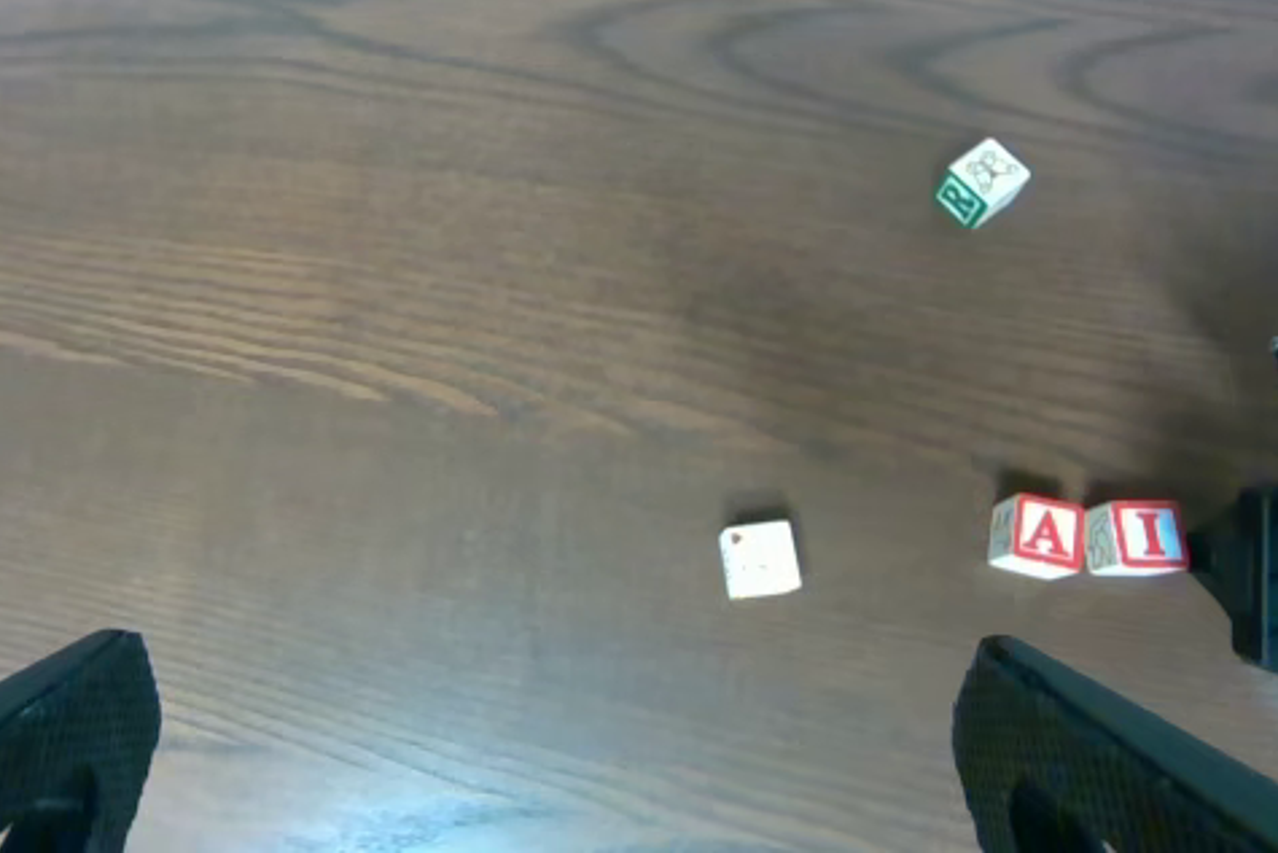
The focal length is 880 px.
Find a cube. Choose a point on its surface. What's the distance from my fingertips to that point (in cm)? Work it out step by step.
Where the fingertips would meet: at (539, 678), depth: about 9.5 cm
Cube: at (1039, 526), depth: about 39.3 cm
Forward = object depth - fingertip depth = 39.3 - 9.5 = 29.8 cm
Right of the fingertips: about 22.3 cm
Down from the fingertips: about 3.7 cm
Total distance = sqrt(forward^2 + right^2 + down^2) = sqrt(29.8^2 + 22.3^2 + 3.7^2) = 37.4 cm
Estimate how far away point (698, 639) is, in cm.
41.9
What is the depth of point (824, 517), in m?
0.433
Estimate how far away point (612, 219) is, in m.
0.499
